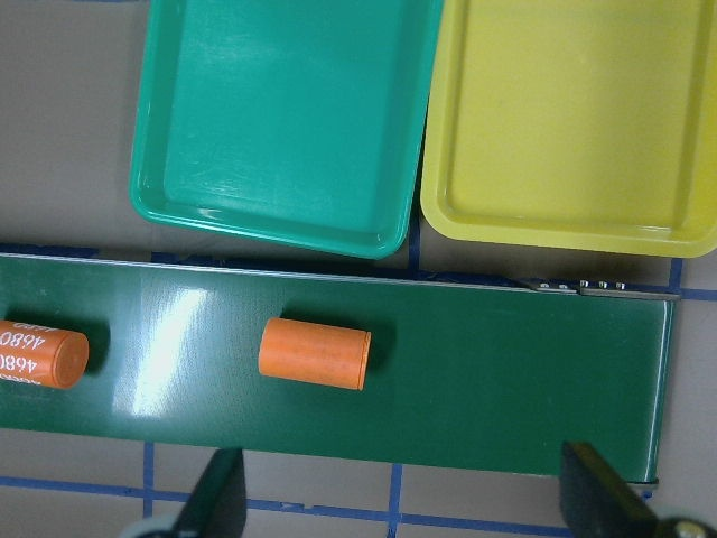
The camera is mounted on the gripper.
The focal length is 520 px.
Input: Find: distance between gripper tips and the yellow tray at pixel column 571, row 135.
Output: I'd put it at 38.9 centimetres.
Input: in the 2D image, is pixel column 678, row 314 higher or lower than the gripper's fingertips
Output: Pixel column 678, row 314 is higher in the 2D image.
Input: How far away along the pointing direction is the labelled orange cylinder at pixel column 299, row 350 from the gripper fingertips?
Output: About 24.0 centimetres along the axis.
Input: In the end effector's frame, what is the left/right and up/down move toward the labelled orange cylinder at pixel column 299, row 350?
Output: Move 6.0 centimetres to the left and 3.2 centimetres down.
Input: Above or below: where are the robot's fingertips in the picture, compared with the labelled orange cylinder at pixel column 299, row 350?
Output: In the picture, the robot's fingertips are below the labelled orange cylinder at pixel column 299, row 350.
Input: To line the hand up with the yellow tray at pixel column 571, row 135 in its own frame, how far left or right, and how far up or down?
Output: In the gripper frame, pointing the fingers straight at the yellow tray at pixel column 571, row 135 calls for a shift of 17.3 centimetres to the right and 14.2 centimetres up.
